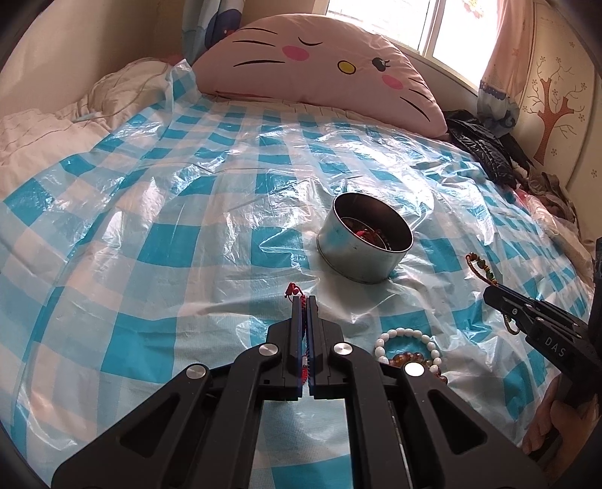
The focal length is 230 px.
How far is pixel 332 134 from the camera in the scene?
0.598 meters

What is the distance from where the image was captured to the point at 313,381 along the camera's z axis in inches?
2.61

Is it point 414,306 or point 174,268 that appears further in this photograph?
point 414,306

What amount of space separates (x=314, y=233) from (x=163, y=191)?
194 millimetres

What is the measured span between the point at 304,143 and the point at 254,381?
529mm

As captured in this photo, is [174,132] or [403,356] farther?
[174,132]

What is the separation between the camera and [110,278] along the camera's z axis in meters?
0.148

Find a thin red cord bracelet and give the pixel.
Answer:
(292, 290)

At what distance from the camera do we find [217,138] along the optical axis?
435mm

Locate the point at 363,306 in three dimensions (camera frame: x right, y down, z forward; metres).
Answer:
(0.058, 0.056, 0.200)

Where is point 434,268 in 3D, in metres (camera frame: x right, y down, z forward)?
(0.174, 0.030, 0.261)

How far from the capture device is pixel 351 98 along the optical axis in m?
0.735

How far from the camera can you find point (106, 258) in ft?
0.508

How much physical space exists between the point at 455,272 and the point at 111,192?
1.509ft

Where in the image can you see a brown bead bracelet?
(408, 357)

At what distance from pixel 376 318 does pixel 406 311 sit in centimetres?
3.8

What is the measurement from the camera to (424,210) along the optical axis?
0.335 m

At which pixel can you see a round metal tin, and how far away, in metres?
(364, 243), 0.204 metres

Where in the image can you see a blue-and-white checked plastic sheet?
(158,241)

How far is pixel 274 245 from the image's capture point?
0.227 metres

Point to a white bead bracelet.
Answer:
(406, 337)

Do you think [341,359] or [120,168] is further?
[120,168]
